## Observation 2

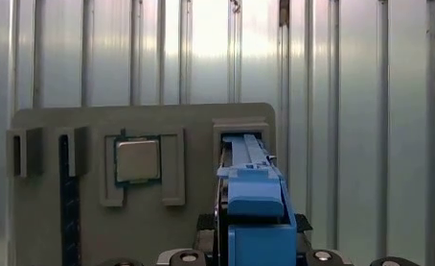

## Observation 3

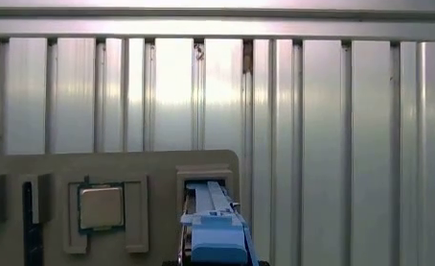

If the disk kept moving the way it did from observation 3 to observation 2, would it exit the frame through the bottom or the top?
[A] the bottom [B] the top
[B]
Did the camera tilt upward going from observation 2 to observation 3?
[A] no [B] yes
[B]
